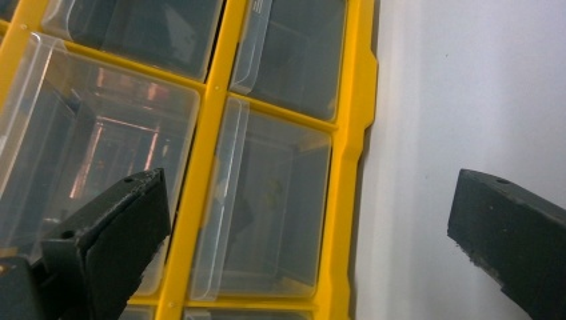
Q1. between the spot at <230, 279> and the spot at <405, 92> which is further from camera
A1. The spot at <405, 92>, it's more distant.

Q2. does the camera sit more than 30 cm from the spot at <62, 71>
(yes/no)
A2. no

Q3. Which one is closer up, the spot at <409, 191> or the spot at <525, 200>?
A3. It looks like the spot at <525, 200> is nearer.

